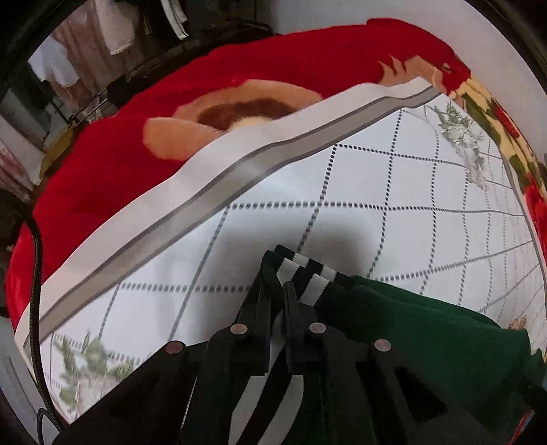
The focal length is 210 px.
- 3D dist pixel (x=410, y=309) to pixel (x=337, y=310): 0.048 m
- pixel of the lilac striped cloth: No lilac striped cloth in this image
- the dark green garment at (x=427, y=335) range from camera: 0.098 m
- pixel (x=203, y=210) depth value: 0.124 m
